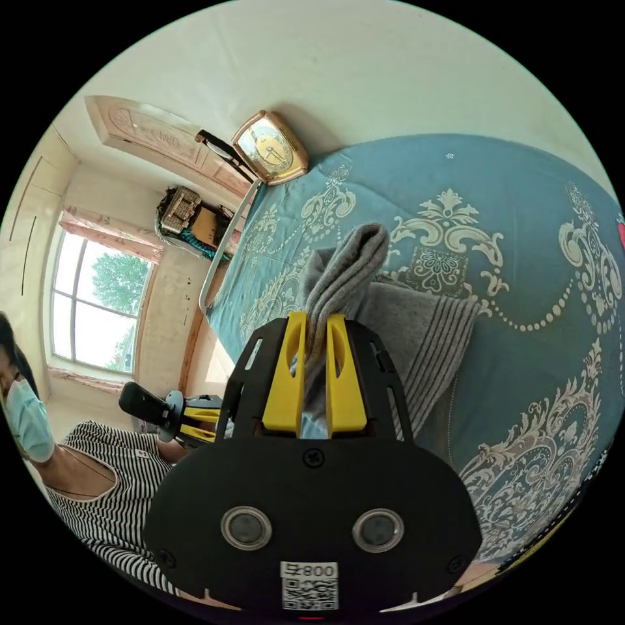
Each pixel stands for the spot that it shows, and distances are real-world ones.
Prompt: Can you estimate how far the spot at pixel (195, 209) is from the spot at pixel (287, 194)?
Response: ~1807 mm.

Prompt: What's the depth to the spot at pixel (195, 209)?
Response: ~1704 mm.

Prompt: Can you tell how far the spot at pixel (437, 225) is from the camera?
Response: ~297 mm.

Prompt: how far away is the spot at pixel (287, 194) from the camera in this shot
Response: ~726 mm.

Prompt: Which of the spot at pixel (300, 467) and the spot at pixel (454, 400) is at the greater distance from the camera?
Response: The spot at pixel (454, 400).

Prompt: What depth would a depth sensor at the camera report for the spot at pixel (174, 268)?
Response: ~2295 mm.

Prompt: Distance of the spot at pixel (374, 182) from camera < 850 mm? (Y/N)
Response: Y.

Prompt: Measure the straight-line distance from the spot at pixel (437, 225) to the spot at pixel (300, 467).
Response: ~428 mm.

